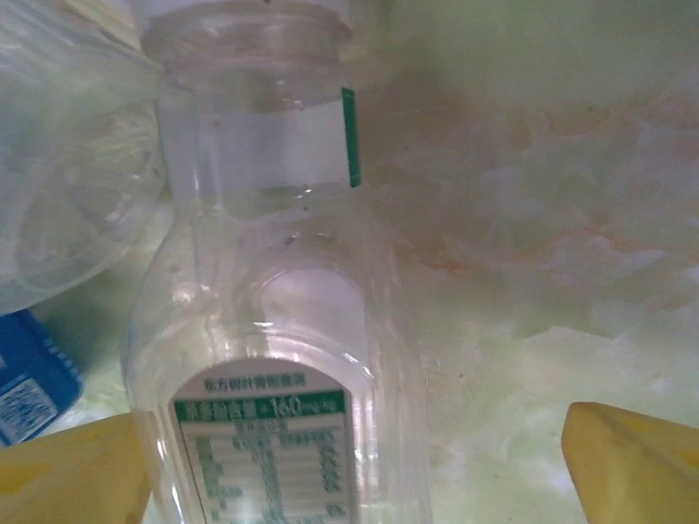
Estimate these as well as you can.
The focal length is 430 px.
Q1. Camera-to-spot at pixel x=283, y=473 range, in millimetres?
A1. about 80 millimeters

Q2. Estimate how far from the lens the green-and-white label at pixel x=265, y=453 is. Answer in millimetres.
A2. about 78 millimeters

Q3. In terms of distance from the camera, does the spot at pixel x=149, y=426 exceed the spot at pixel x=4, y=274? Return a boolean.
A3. false

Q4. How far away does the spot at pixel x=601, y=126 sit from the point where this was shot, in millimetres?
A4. about 111 millimeters

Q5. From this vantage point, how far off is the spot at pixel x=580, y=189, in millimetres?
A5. about 116 millimeters

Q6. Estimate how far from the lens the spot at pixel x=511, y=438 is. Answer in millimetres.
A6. about 137 millimeters

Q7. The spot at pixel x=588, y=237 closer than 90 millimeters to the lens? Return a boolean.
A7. false

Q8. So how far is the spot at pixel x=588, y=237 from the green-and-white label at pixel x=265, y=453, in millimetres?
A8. about 101 millimeters

